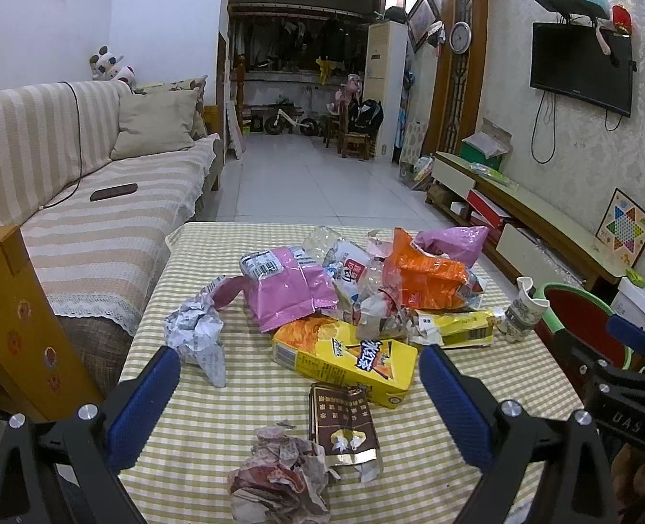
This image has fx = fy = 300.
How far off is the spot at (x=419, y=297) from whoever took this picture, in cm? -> 32.5 centimetres
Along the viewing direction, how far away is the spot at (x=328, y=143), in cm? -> 354.6 centimetres
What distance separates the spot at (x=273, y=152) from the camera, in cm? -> 303.7 centimetres
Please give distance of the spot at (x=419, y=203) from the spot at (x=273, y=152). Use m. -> 1.733 metres
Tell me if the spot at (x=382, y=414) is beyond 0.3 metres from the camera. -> no
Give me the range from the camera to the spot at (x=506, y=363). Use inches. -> 11.8 inches
